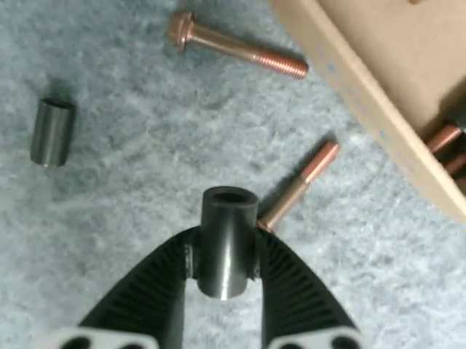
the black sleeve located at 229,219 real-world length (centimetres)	4
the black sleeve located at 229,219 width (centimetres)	2
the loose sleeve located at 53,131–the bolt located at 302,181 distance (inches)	6
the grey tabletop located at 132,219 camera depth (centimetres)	21
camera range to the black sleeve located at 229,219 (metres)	0.11
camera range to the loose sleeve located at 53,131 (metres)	0.18
